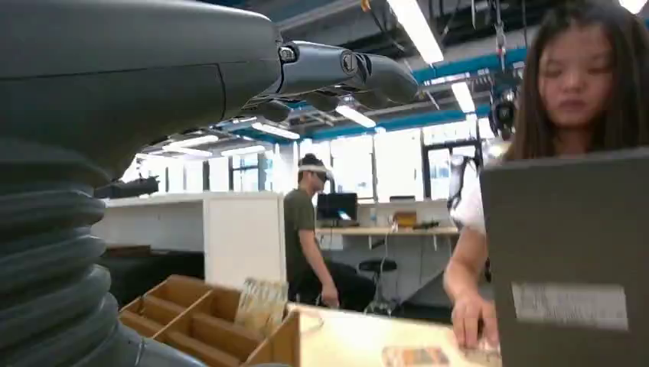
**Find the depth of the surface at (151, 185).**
0.89 m

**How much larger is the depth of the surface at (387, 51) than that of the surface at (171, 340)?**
3.36 m

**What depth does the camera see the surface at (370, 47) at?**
3.57 m

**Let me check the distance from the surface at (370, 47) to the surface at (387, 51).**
0.21 m

